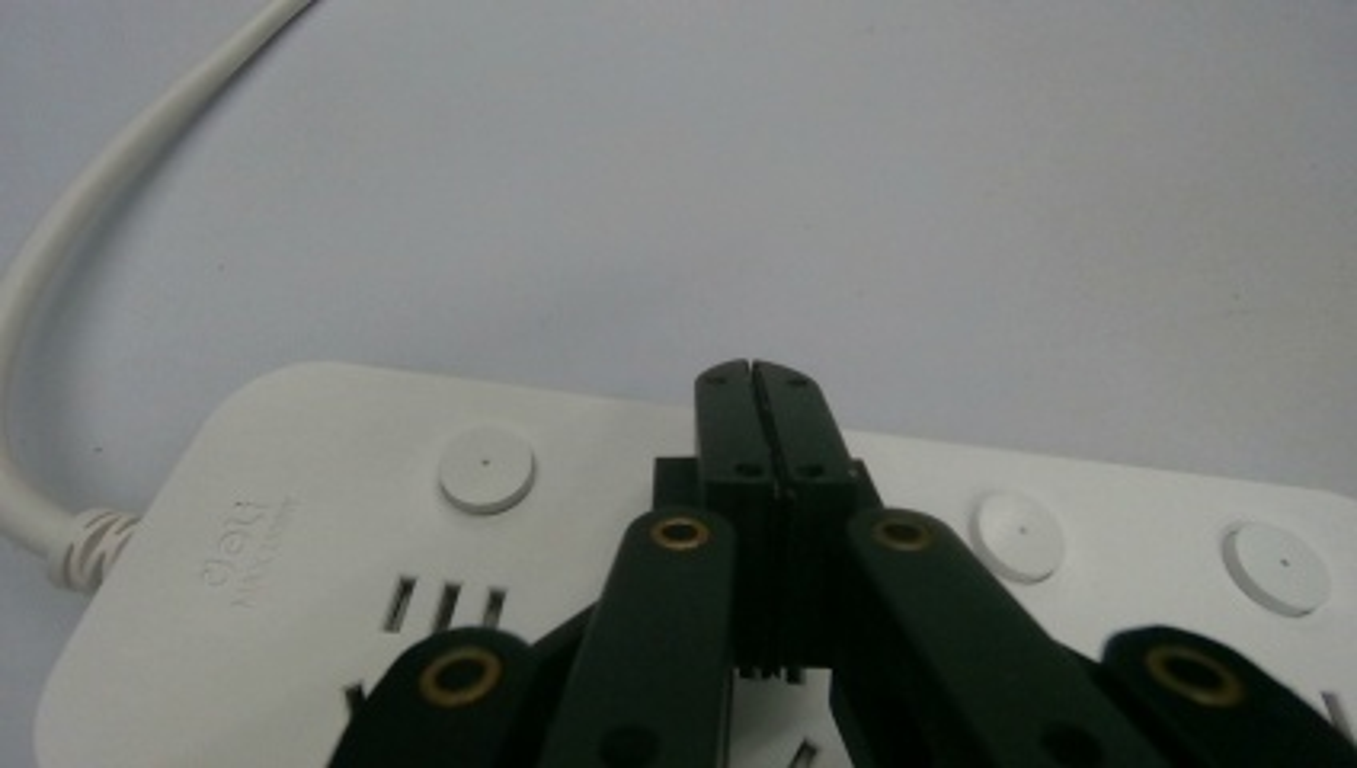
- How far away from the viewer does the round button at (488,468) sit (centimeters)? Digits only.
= 10.7
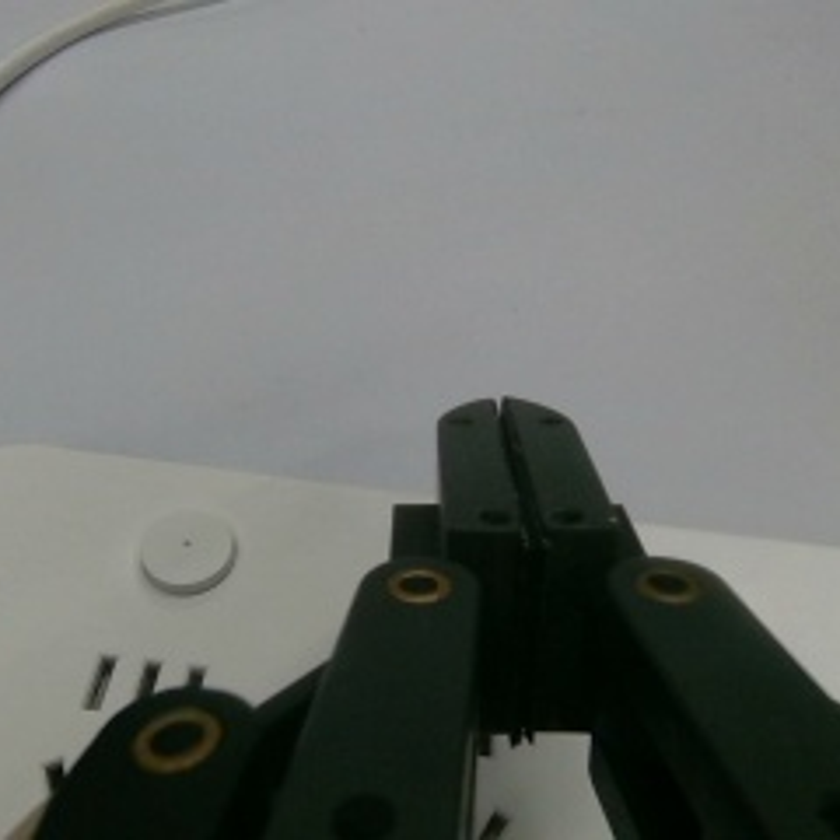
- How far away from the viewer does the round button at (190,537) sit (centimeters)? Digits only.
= 12.0
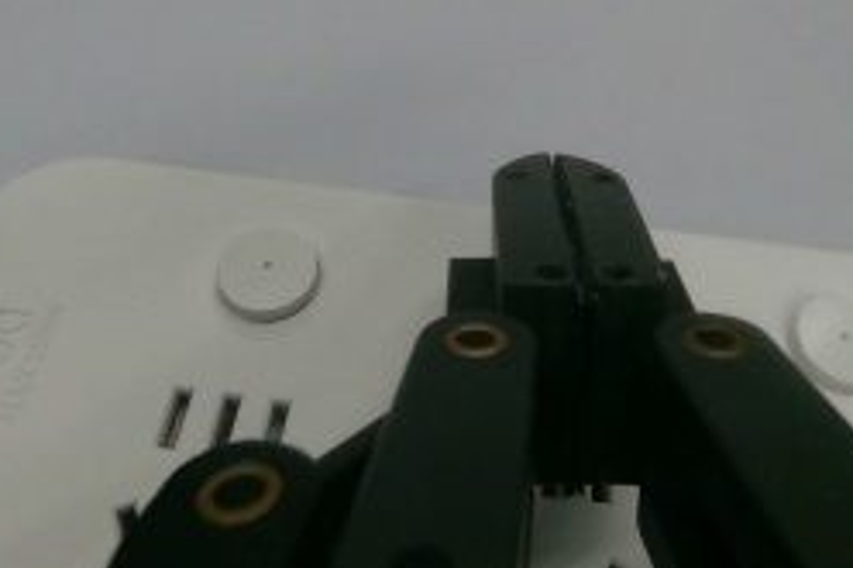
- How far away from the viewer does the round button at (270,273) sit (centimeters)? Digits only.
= 10.6
